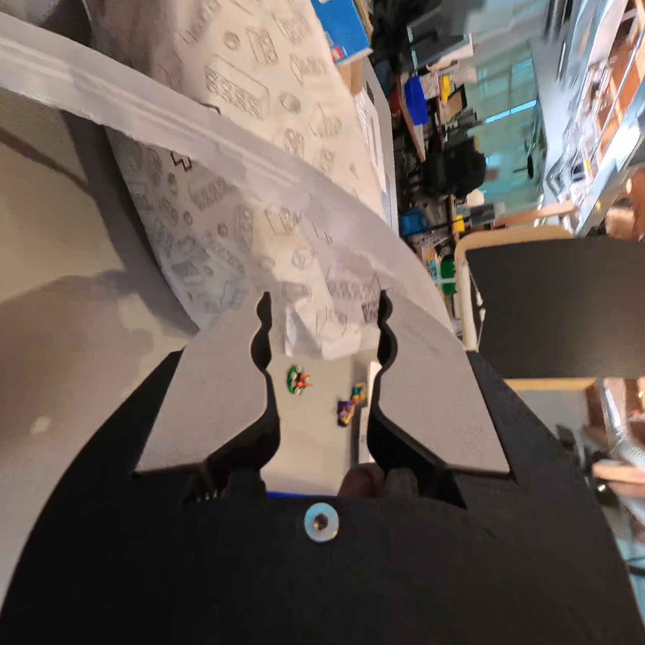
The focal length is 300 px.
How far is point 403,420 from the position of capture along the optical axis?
0.235ft

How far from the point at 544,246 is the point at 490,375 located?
2.345 ft

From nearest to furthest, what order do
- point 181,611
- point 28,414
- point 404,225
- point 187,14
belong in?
point 181,611, point 187,14, point 28,414, point 404,225

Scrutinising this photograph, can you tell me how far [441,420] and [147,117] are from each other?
0.152 m

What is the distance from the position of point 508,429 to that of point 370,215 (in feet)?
0.344

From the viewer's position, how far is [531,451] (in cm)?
6.5

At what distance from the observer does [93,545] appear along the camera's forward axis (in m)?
0.053

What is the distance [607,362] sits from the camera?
58.1 cm

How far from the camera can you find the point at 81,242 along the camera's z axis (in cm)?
18.2

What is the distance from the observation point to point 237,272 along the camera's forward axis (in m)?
0.164

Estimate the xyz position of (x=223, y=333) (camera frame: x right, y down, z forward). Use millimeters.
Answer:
(-32, 3, 100)

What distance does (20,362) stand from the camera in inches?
6.15

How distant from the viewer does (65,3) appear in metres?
0.185

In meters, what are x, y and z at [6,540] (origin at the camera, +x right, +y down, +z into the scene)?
(-0.146, 0.100, 0.148)

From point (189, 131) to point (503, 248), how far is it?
70.0 cm

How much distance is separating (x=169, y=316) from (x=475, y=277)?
24.80 inches

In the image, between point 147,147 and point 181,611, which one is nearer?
point 181,611

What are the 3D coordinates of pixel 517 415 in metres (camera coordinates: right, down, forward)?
(0.047, 0.022, 0.072)

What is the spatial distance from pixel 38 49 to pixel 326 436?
1.300 ft

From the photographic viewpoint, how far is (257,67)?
0.143 metres

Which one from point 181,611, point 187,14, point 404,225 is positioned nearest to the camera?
point 181,611

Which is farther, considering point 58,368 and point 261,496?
point 58,368

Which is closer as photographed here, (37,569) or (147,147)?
(37,569)
